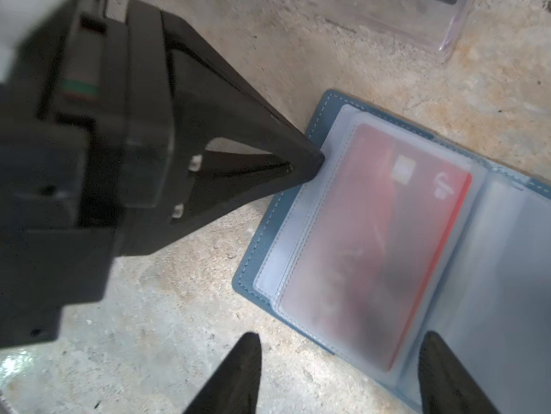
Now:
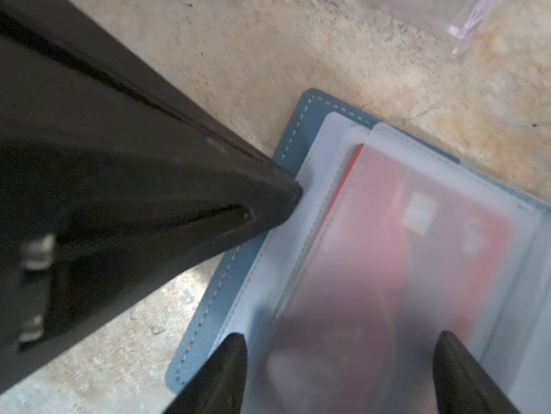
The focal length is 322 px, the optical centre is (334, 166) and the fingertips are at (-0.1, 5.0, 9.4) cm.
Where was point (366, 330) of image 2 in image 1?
[366, 249]
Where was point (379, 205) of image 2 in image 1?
[374, 164]
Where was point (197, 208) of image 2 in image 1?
[261, 162]
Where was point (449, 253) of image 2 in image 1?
[424, 196]
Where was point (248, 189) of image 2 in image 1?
[293, 149]
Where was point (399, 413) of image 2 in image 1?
[394, 307]
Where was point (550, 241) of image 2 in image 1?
[496, 188]
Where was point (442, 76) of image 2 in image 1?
[430, 78]
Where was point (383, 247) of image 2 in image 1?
[378, 192]
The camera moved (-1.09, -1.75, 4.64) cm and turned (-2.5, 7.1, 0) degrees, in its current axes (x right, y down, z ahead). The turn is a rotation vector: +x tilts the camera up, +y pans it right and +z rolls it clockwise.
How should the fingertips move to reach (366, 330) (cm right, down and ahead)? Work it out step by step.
Same point in image 1: (366, 249)
Lens distortion: small
Corrected for the turn = (366, 249) rotated by (2.5, -7.1, 0) degrees = (326, 234)
Disparity in y = 234 − 330 = -96 px
Pixels from centre = 234 − 166 = 68 px
Depth = (focal length × move down − pixels from centre × move ahead) ÷ disparity = (322 × (-1.75) − 68 × 4.64) ÷ (-96) = (-563.5 − 315.52) ÷ (-96) = -879.02 ÷ (-96) = 9.2 cm
Right of the camera ≈ 0.9 cm
Down from the camera ≈ 4.3 cm
From the fingertips = (right, down, depth) − fingertips = (0.9, 4.3, 9.2) − (-0.1, 5.0, 9.4) = (1.0, -0.7, -0.2) cm
Between the fingers? yes
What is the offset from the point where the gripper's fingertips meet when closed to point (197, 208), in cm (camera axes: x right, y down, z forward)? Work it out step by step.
Same point in image 1: (261, 162)
Lens distortion: small
Corrected for the turn = (261, 162) rotated by (2.5, -7.1, 0) degrees = (217, 148)
Disparity in y = 148 − 208 = -60 px
Pixels from centre = 148 − 166 = -18 px
Depth = (focal length × move down − pixels from centre × move ahead) ÷ disparity = (322 × (-1.75) − (-18) × 4.64) ÷ (-60) = (-563.5 − (-83.52)) ÷ (-60) = -479.98 ÷ (-60) = 8.0 cm
Right of the camera = (x − centre x) × depth ÷ focal length = (197 − 334) × 8.0 ÷ 322 = -3.4 cm
Down from the camera = (y − centre y) × depth ÷ focal length = (208 − 166) × 8.0 ÷ 322 = 1.0 cm
From the fingertips = (right, down, depth) − fingertips = (-3.4, 1.0, 8.0) − (-0.1, 5.0, 9.4) = (-3.3, -4.0, -1.4) cm
Between the fingers? no
